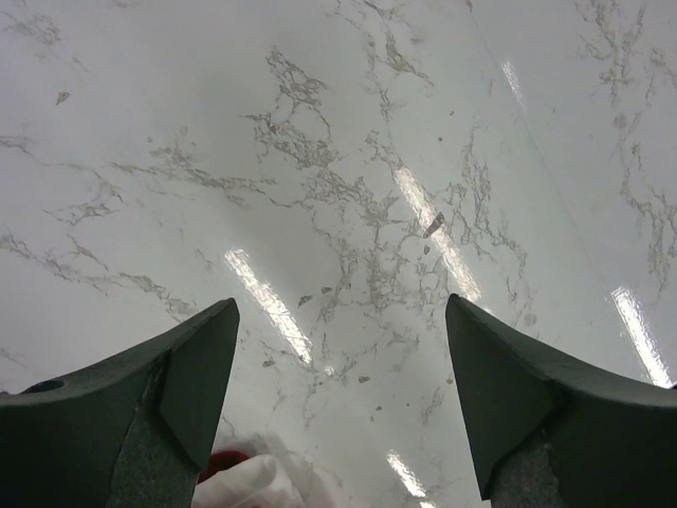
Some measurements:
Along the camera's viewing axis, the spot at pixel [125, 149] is 30.1 centimetres out.
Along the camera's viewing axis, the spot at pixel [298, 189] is 32.8 centimetres out.
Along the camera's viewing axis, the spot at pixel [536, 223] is 37.0 centimetres out.
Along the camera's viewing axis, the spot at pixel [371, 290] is 35.4 centimetres out.
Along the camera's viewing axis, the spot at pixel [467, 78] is 33.5 centimetres out.
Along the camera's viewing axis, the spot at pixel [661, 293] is 40.9 centimetres out.
